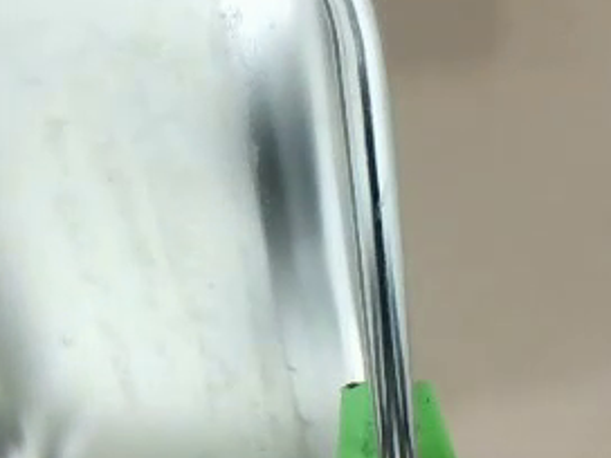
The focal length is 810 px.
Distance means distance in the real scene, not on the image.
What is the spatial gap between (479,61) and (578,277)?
0.335 feet

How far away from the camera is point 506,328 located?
1.129ft

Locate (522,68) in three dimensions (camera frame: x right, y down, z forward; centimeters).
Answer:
(8.0, -6.0, 29.3)

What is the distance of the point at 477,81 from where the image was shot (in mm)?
298

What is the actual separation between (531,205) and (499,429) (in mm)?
117

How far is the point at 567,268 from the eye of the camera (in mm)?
327

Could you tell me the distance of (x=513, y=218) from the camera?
1.053ft

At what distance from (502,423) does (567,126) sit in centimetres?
14.7

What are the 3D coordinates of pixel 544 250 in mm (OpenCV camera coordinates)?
(98, 9, 325)

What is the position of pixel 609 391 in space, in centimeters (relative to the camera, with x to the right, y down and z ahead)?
(13.9, 7.5, 35.2)

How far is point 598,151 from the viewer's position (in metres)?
0.303

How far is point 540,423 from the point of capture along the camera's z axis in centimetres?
36.6

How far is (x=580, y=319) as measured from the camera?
337mm

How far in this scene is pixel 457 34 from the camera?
291 mm

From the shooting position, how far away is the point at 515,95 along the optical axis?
0.298m

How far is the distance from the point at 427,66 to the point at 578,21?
0.058 m
